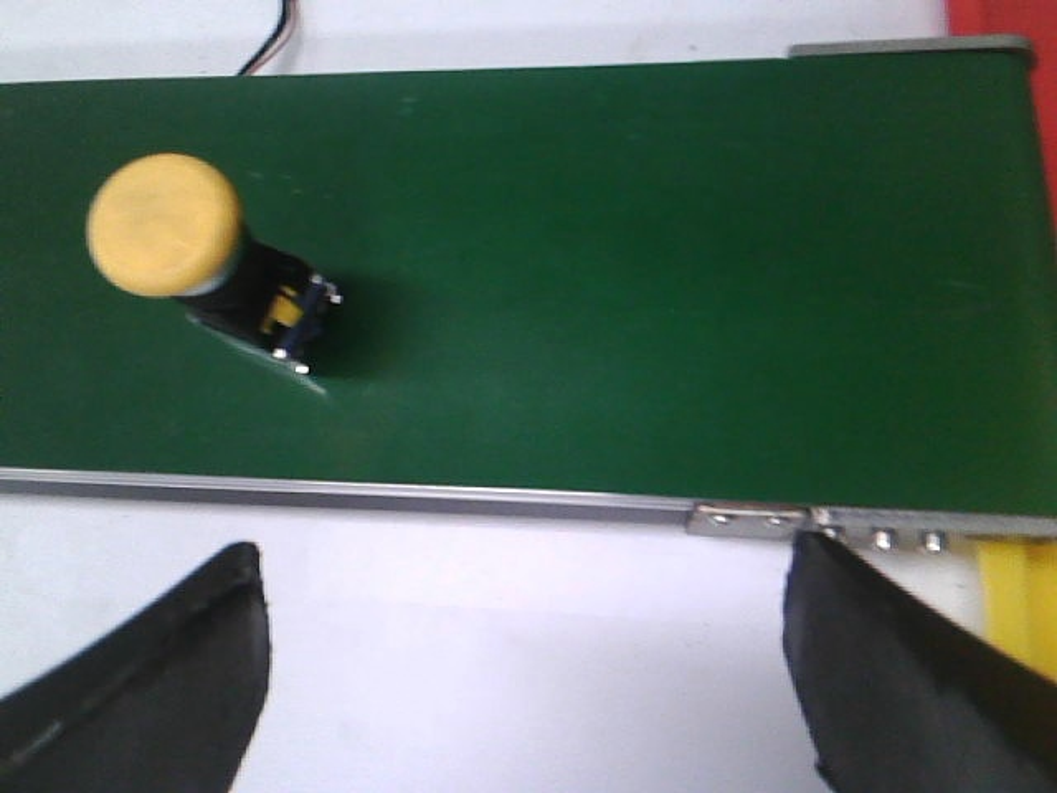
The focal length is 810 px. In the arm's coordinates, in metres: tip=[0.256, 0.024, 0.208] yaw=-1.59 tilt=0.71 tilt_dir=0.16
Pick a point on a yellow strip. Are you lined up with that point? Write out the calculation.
Yellow strip: pixel (1016, 597)
Spot straight below the gripper: (622, 636)
Offset right in the image ≈ 0.126 m
Offset up in the image ≈ 0.009 m
Image right, in the arm's axes = (cos(yaw), sin(yaw)) = (cos(-1.59), sin(-1.59)) = (-0.019, -1.000)
Image up, in the arm's axes = (-sin(yaw), cos(yaw)) = (1.000, -0.019)
Move = offset right * image right + offset up * image up = 0.126 * (-0.019, -1.000) + 0.009 * (1.000, -0.019) = (0.007, -0.126) m
New position = tip + move = (0.256, 0.024) + (0.007, -0.126) = (0.263, -0.102) m
Distance to move = sqrt(0.007^2 + (-0.126)^2) = 0.126 m
Lined up (within 0.02 m)? 0.126 >= 0.02, so no
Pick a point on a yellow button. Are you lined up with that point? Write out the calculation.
Yellow button: pixel (200, 248)
Spot straight below the gripper: (622, 636)
Offset right in the image ≈ -0.085 m
Offset up in the image ≈ 0.085 m
Image right, in the arm's axes = (cos(yaw), sin(yaw)) = (cos(-1.59), sin(-1.59)) = (-0.019, -1.000)
Image up, in the arm's axes = (-sin(yaw), cos(yaw)) = (1.000, -0.019)
Move = offset right * image right + offset up * image up = -0.085 * (-0.019, -1.000) + 0.085 * (1.000, -0.019) = (0.087, 0.083) m
New position = tip + move = (0.256, 0.024) + (0.087, 0.083) = (0.343, 0.107) m
Distance to move = sqrt(0.087^2 + 0.083^2) = 0.120 m
Lined up (within 0.02 m)? 0.120 >= 0.02, so no
